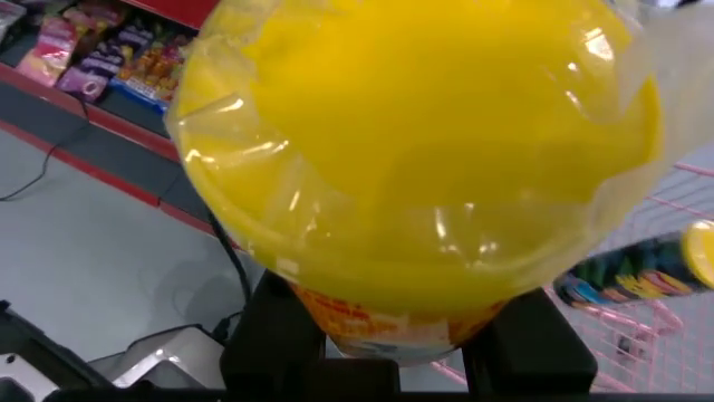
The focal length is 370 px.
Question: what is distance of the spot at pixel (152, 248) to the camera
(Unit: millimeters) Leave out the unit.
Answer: 1175

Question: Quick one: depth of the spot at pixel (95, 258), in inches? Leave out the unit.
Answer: 46.3

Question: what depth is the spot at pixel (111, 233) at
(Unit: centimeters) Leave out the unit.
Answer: 119.9

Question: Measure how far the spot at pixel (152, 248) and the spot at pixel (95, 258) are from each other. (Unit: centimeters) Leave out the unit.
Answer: 18.5

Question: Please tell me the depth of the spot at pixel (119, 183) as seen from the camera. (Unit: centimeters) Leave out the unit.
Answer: 119.9

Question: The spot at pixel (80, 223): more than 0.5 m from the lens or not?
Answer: yep

